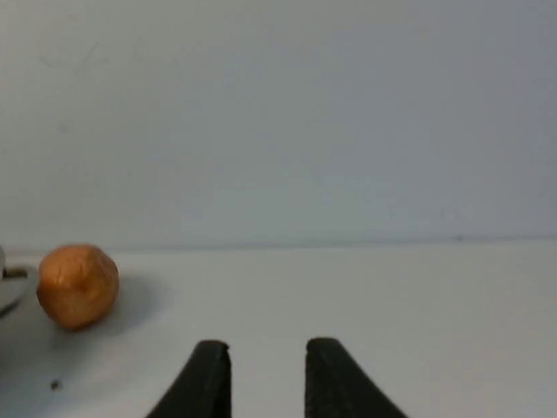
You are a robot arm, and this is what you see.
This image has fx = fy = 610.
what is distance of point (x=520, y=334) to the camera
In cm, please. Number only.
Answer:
45.4
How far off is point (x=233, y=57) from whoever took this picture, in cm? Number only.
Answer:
52.1
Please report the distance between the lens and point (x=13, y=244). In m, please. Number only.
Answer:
0.596
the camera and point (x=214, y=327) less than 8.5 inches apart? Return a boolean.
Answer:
false
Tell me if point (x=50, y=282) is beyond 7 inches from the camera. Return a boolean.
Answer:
true
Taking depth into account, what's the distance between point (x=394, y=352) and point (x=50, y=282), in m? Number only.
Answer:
0.253
